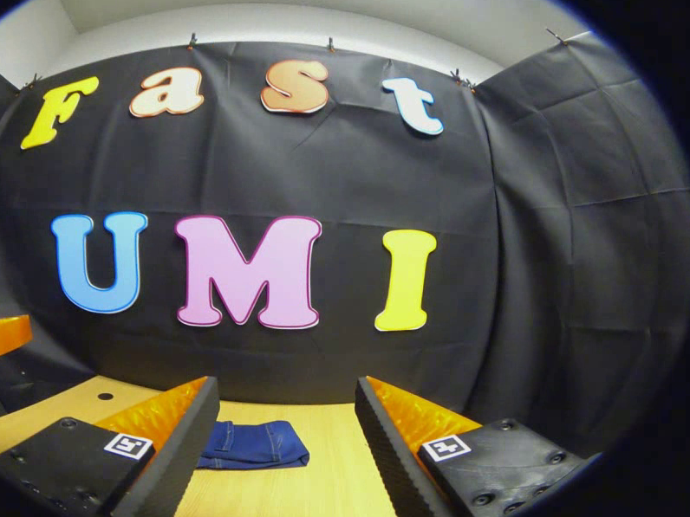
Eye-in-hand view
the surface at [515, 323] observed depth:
73.4 cm
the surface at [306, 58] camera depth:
72.5 cm
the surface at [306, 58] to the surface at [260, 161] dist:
52.6 cm
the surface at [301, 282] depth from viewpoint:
65.9 cm
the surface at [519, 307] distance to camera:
73.8 cm
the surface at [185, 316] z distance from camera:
60.3 cm
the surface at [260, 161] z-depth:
65.3 cm
